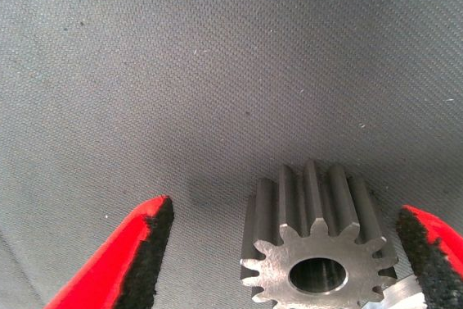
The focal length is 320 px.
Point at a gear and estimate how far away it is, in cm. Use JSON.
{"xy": [319, 255], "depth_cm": 7.7}
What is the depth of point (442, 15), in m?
0.073
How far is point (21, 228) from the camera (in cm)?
11.7
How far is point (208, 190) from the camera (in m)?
0.103
